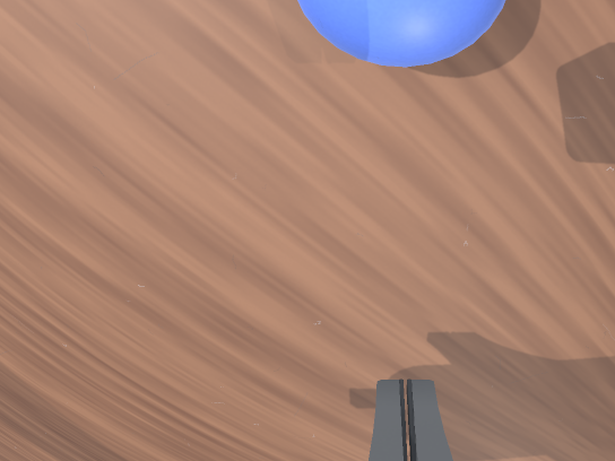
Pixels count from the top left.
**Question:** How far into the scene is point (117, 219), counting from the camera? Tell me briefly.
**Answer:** 147mm, roughly.

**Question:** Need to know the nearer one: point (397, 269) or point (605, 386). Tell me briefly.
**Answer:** Closer: point (397, 269)

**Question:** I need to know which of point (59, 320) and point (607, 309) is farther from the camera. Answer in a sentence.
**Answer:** Point (59, 320) is farther.

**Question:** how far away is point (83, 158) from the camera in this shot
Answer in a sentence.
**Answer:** It's 136mm away.

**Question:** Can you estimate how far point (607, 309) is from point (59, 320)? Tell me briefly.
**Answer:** Approximately 221mm.

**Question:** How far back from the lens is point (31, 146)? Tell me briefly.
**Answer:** Maybe 136mm.

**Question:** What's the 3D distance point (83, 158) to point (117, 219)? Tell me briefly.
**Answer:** Straight line: 23mm.

